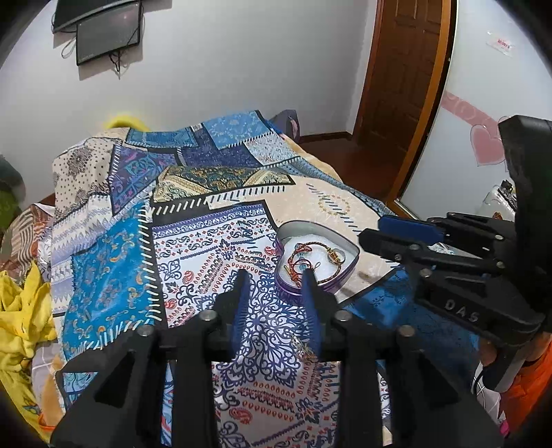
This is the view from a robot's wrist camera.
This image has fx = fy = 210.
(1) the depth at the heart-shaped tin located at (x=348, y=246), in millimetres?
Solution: 239 millimetres
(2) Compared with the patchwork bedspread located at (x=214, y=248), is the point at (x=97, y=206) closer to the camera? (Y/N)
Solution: N
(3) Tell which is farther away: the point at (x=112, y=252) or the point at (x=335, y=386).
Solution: The point at (x=112, y=252)
